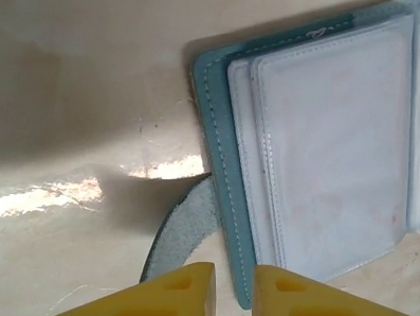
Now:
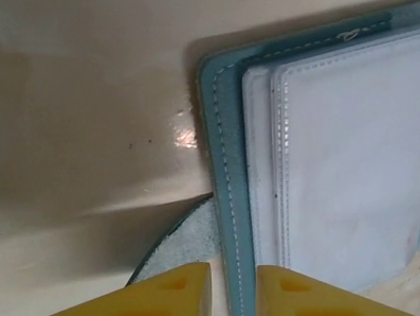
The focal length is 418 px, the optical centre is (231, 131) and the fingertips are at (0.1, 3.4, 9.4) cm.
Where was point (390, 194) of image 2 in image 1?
[370, 173]
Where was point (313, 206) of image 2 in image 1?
[299, 182]
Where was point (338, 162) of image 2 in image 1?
[316, 142]
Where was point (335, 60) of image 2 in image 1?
[303, 52]
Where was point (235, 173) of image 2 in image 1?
[228, 152]
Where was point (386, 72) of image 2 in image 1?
[351, 62]
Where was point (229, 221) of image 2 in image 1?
[226, 196]
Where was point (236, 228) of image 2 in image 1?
[233, 202]
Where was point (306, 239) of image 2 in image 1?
[296, 214]
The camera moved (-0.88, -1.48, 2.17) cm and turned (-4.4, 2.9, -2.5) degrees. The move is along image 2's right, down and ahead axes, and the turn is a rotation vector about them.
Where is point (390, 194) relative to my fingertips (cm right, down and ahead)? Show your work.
In image 1: (370, 173)
Lens distortion: small
Without the rotation = (370, 173) rotated by (4.4, -2.9, 2.5) degrees = (345, 146)
Disparity in y = 146 - 194 = -48 px
Pixels from centre = 146 - 131 = 15 px
Depth = (focal length * move down - pixels from centre * move ahead) / disparity = (418 * (-1.48) - 15 * 2.17) / (-48) = (-618.64 - 32.55) / (-48) = -651.19 / (-48) = 13.6 cm
Right of the camera = (x - centre x) * depth / focal length = (390 - 231) * 13.6 / 418 = 5.2 cm
Down from the camera = (y - centre y) * depth / focal length = (194 - 131) * 13.6 / 418 = 2.0 cm
Offset = (right, down, depth) - fingertips = (5.2, 2.0, 13.6) - (0.1, 3.4, 9.4) = (5.1, -1.4, 4.2) cm
Would closing now pinch that exact spot? no
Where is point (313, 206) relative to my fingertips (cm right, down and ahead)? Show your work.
In image 1: (299, 182)
Lens distortion: small
Without the rotation = (299, 182) rotated by (4.4, -2.9, 2.5) degrees = (276, 152)
Disparity in y = 152 - 206 = -54 px
Pixels from centre = 152 - 131 = 21 px
Depth = (focal length * move down - pixels from centre * move ahead) / disparity = (418 * (-1.48) - 21 * 2.17) / (-54) = (-618.64 - 45.57) / (-54) = -664.21 / (-54) = 12.3 cm
Right of the camera = (x - centre x) * depth / focal length = (313 - 231) * 12.3 / 418 = 2.4 cm
Down from the camera = (y - centre y) * depth / focal length = (206 - 131) * 12.3 / 418 = 2.2 cm
Offset = (right, down, depth) - fingertips = (2.4, 2.2, 12.3) - (0.1, 3.4, 9.4) = (2.3, -1.2, 2.9) cm
Would closing now pinch that exact spot? no
